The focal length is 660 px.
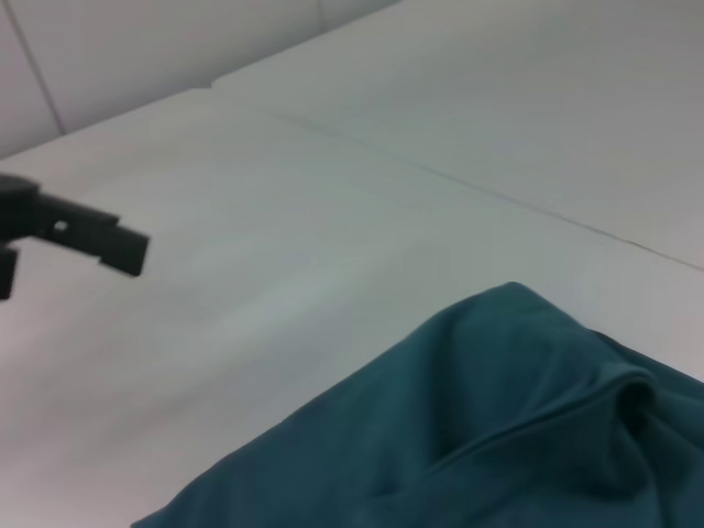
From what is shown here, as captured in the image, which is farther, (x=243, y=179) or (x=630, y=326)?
(x=243, y=179)

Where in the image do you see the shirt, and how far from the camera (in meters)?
(495, 418), 0.326 meters

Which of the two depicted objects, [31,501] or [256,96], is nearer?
[31,501]

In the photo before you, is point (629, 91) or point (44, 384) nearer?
point (44, 384)

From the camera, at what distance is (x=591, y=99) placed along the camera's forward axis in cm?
62.1

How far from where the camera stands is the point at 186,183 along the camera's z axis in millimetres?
617

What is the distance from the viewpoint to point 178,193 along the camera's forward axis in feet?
1.976

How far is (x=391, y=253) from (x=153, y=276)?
0.577 feet

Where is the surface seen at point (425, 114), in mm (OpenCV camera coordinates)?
(66, -150, 656)

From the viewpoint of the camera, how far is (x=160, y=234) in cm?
54.5

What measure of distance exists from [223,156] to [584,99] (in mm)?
346

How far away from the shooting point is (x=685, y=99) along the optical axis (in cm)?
59.0

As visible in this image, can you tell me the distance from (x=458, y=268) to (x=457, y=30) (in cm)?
51.3

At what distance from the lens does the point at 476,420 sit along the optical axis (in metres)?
0.327

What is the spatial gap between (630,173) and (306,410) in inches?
12.45

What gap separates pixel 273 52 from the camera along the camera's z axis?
0.911 m

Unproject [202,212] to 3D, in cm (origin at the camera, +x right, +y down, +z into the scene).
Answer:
(-13.1, -4.6, 56.6)

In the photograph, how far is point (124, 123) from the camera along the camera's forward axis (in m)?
0.774
